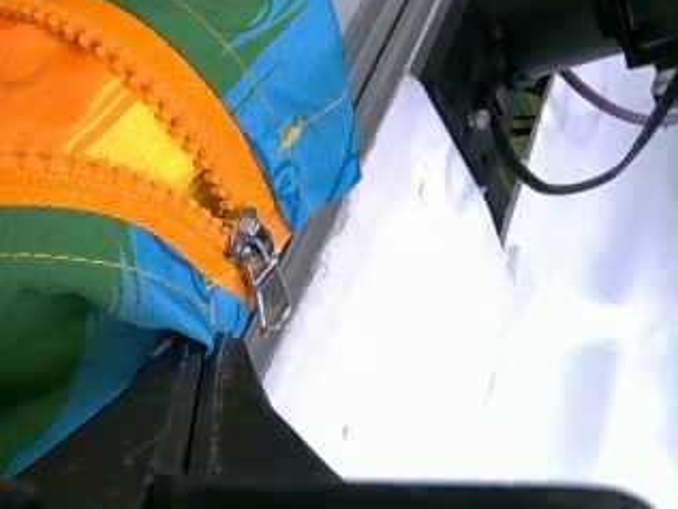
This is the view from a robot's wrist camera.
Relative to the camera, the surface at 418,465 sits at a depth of 358 millimetres.
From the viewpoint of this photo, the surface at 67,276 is 112 millimetres away.
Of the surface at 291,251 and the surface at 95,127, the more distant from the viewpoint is the surface at 291,251.
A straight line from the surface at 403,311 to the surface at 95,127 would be 254 millimetres long.
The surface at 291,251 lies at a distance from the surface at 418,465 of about 112 millimetres.
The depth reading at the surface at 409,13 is 420 millimetres.
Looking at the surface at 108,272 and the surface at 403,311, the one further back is the surface at 403,311.
